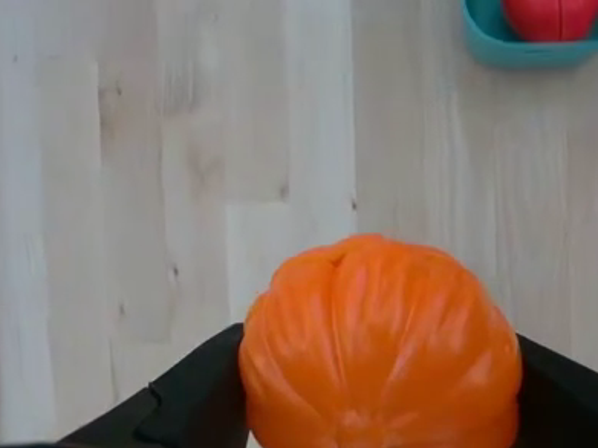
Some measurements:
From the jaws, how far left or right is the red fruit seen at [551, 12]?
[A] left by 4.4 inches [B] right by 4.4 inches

[B]

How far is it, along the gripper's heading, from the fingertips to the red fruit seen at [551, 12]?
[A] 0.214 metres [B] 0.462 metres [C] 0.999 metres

[A]

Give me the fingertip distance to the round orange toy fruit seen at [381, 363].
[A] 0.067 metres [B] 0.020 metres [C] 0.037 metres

[C]

